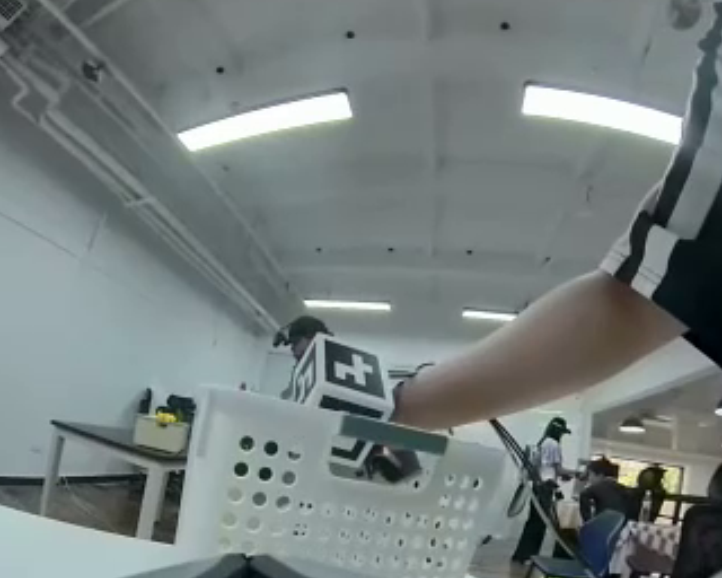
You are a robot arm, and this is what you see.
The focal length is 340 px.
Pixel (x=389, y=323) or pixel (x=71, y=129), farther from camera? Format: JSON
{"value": "pixel (x=389, y=323)"}

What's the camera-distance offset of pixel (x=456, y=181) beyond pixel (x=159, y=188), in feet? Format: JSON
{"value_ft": 1.6}

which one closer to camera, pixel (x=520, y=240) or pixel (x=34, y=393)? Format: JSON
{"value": "pixel (x=34, y=393)"}

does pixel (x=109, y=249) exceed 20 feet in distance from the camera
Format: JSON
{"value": false}

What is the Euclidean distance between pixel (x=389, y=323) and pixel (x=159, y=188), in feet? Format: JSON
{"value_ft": 12.3}

